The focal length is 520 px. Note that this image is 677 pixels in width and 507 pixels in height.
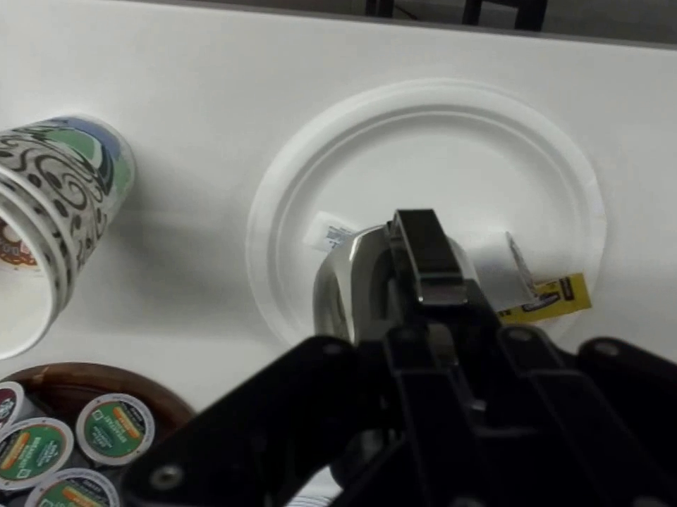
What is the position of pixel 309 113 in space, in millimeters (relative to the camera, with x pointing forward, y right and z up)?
(306, -17, 83)

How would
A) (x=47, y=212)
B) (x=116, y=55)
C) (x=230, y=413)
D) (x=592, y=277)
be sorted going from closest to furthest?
(x=230, y=413)
(x=47, y=212)
(x=116, y=55)
(x=592, y=277)

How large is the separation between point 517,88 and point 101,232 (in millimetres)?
243

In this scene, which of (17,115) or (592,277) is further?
(592,277)

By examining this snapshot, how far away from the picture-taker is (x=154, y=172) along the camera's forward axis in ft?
1.07

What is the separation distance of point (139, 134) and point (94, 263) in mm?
102

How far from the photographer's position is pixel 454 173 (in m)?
0.32

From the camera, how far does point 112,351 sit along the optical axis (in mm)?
393

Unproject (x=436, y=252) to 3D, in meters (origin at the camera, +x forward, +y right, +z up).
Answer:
(0.166, 0.032, 0.000)

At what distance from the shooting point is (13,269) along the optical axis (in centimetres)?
27.5

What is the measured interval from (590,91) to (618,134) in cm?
3.3

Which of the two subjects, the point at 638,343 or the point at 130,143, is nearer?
the point at 130,143

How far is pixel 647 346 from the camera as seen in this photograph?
1.265 feet

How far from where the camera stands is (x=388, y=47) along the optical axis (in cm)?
29.0

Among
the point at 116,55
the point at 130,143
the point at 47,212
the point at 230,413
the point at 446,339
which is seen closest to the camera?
the point at 230,413

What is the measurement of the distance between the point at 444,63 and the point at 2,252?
261 millimetres

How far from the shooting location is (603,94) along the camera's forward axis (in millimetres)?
301

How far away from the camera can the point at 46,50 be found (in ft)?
0.96

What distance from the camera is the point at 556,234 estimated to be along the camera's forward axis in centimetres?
33.8

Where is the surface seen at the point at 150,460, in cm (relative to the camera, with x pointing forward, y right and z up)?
(8.6, -3.1, -3.5)

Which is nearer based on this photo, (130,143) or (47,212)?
(47,212)

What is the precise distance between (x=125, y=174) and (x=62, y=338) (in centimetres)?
16.0

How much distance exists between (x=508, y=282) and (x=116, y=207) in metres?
0.24
